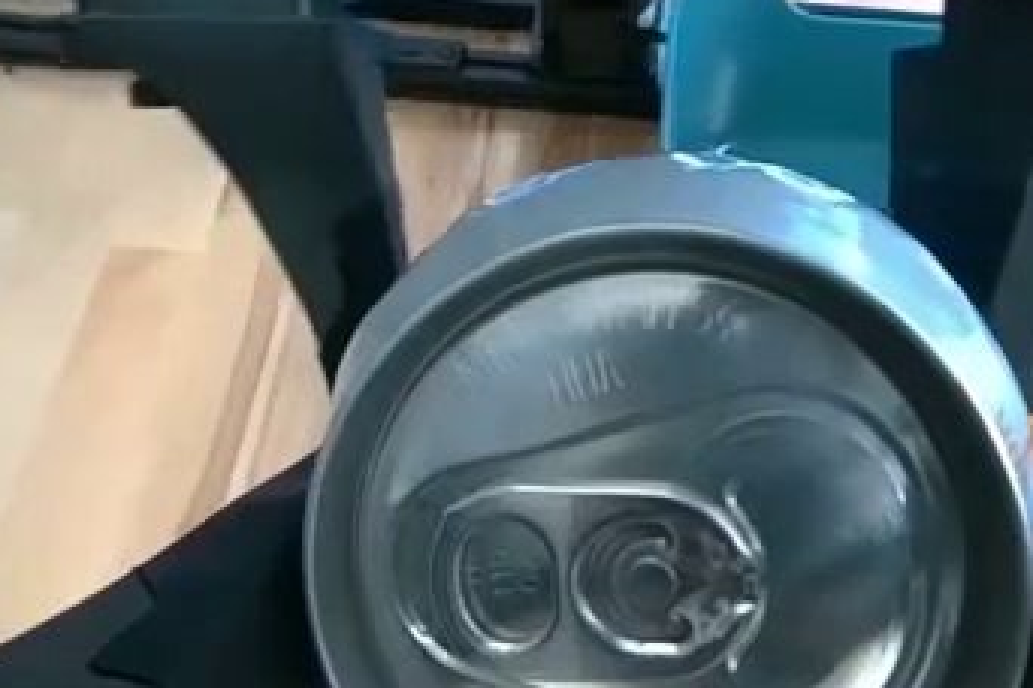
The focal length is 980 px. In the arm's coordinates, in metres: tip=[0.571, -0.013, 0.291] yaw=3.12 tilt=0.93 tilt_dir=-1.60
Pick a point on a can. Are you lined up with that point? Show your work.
Can: pixel (675, 499)
Spot straight below the gripper: (658, 483)
Gap right in the picture ≈ -0.002 m
Gap up in the picture ≈ -0.013 m
Picture right, in the arm's axes = (cos(yaw), sin(yaw)) = (cos(3.12), sin(3.12)) = (-1.000, 0.022)
Picture up, in the arm's axes = (-sin(yaw), cos(yaw)) = (-0.022, -1.000)
Move = gap right × picture right + gap up × picture up = -0.002 × (-1.000, 0.022) + (-0.013) × (-0.022, -1.000) = (0.002, 0.013) m
Goal = tip + move = (0.571, -0.013) + (0.002, 0.013) = (0.573, 0.000) m
Distance to move = √(0.002² + 0.013²) = 0.013 m
Lined up (within 0.02 m)? 0.013 < 0.02, so yes
